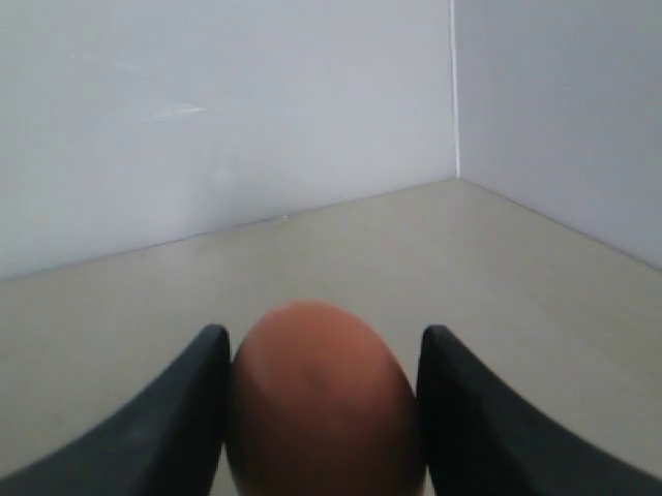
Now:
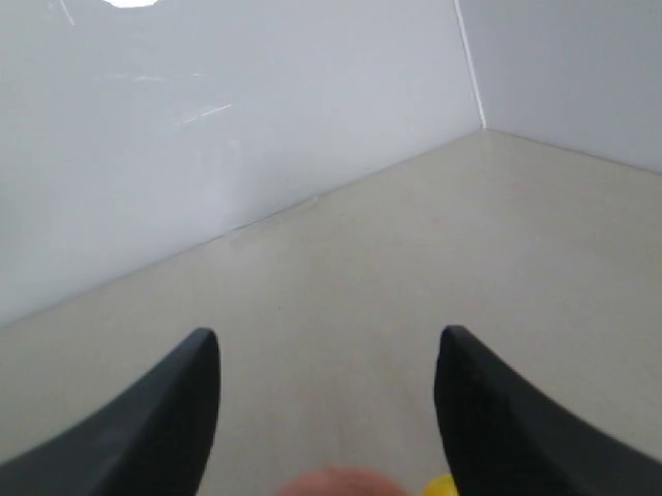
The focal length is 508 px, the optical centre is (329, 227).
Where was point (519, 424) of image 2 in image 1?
on the gripper
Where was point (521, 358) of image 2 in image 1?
hidden
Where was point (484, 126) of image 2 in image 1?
[458, 175]
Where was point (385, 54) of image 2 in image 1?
[377, 88]
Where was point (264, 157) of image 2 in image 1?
[241, 167]
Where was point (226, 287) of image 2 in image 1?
[182, 295]
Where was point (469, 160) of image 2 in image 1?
[441, 205]
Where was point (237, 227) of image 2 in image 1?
[200, 234]
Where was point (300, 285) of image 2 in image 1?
[262, 305]
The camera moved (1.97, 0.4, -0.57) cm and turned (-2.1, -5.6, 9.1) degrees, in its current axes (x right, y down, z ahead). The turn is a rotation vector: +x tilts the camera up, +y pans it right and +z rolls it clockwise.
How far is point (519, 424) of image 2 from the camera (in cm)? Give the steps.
Match in image 1: it moves with the camera, so can't triangulate
Depth by eye ≈ 7.8 cm
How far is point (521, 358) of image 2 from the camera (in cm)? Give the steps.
Match in image 1: hidden, so can't triangulate
Depth by eye ≈ 27.0 cm
